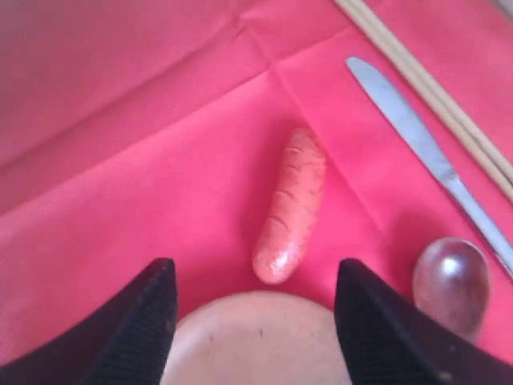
Quick question, how long is the sausage (centimeters)? Answer in JSON.
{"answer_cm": 9.5}

What's the actual width across the sausage (centimeters)? Answer in JSON.
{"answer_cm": 2.7}

Q: distance between the sausage near (292, 204) and the knife near (417, 136) (centimeters)? Answer in JSON.
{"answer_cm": 9.4}

